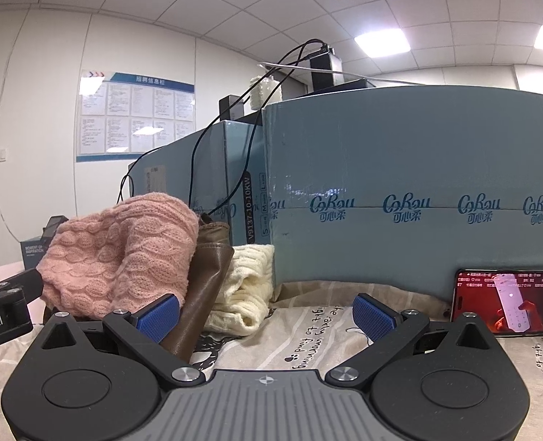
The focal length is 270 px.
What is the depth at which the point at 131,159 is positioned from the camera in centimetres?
201.3

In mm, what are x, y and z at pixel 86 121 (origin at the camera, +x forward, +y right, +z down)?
(1658, -1452, -805)

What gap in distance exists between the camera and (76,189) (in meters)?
1.647

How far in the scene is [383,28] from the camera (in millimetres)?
2230

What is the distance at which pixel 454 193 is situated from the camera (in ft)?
0.774

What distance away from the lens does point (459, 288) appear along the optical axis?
231 mm

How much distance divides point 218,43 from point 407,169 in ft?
10.401

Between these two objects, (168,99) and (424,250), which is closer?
(424,250)

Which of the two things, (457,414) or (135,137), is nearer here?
(457,414)

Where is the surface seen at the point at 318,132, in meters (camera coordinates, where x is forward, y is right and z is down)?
(0.302, 0.055, -0.103)

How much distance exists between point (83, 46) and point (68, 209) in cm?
140.4

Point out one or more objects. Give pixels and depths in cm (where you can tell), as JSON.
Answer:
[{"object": "phone", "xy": [506, 301]}, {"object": "cream knit", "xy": [248, 291], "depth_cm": 29.1}, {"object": "pink sweater", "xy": [125, 258], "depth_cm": 23.1}, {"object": "brown garment", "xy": [205, 282], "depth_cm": 26.4}, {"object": "blue carton", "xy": [400, 171], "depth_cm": 26.3}]

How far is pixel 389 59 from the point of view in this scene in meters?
2.953

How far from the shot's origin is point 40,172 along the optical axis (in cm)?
139.5

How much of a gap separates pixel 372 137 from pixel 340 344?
0.215m

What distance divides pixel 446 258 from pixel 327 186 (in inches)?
6.28

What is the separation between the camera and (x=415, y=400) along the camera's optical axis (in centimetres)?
4.2

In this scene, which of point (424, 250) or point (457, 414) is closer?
point (457, 414)
